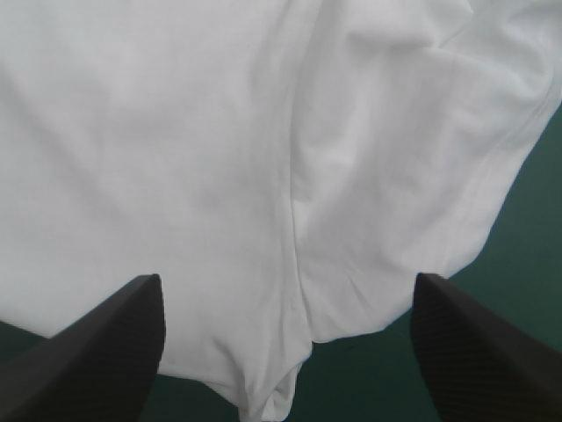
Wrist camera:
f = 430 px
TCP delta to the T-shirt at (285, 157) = Right by 0.1 cm, up by 1.4 cm and forward by 9.7 cm
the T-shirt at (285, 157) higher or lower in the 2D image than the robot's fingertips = Higher
